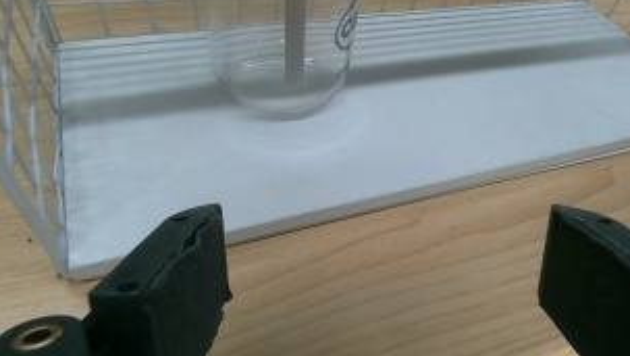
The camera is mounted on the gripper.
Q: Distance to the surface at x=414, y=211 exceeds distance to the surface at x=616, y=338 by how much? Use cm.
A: ~16.1 centimeters
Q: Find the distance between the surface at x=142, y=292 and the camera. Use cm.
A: ~6.1 centimeters
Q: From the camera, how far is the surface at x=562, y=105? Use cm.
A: ~27.1 centimeters
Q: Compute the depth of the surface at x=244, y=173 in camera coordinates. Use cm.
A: ~21.3 centimeters
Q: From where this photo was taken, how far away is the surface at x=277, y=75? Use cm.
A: ~21.2 centimeters
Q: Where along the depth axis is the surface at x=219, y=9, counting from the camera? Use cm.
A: ~20.0 centimeters
